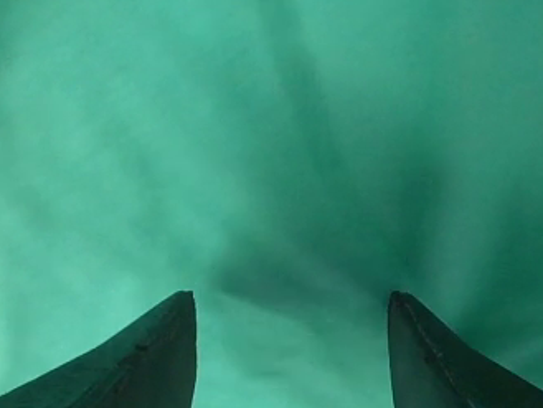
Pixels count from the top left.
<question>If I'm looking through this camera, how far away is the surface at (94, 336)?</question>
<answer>Depth: 17.3 centimeters.</answer>
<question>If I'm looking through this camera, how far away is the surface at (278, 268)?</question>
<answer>Depth: 15.1 centimeters.</answer>
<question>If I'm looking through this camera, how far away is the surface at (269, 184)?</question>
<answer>Depth: 13.7 centimeters.</answer>
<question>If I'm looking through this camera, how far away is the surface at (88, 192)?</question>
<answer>Depth: 14.4 centimeters.</answer>
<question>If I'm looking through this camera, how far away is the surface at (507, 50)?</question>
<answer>Depth: 11.3 centimeters.</answer>
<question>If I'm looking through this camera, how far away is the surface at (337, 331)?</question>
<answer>Depth: 16.0 centimeters.</answer>
